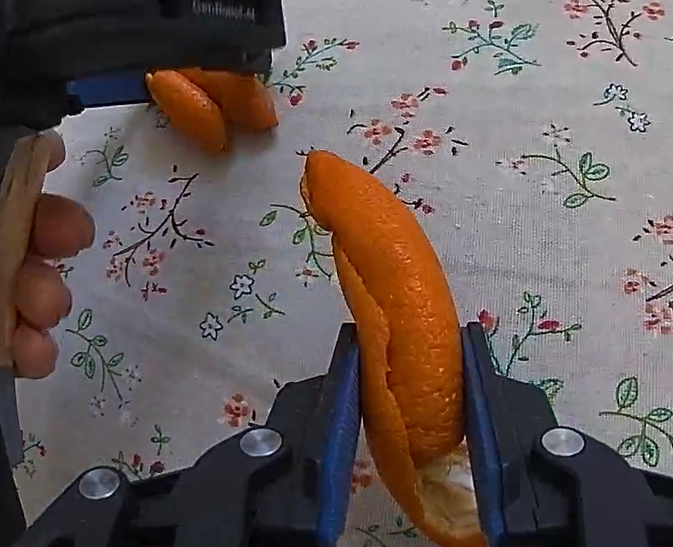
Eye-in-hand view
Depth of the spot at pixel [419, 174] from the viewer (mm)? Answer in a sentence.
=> The distance between the lens and the spot at pixel [419, 174] is 183 millimetres.
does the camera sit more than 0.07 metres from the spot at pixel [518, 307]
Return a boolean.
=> True
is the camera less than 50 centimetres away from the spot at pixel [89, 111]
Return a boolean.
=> True
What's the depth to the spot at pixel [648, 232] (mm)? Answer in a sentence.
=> Seen from the camera, the spot at pixel [648, 232] lies at a depth of 152 millimetres.
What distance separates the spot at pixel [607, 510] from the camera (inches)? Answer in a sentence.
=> Looking through the camera, the spot at pixel [607, 510] is about 2.4 inches away.
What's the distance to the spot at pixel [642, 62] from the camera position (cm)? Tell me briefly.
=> The depth of the spot at pixel [642, 62] is 17.1 centimetres.
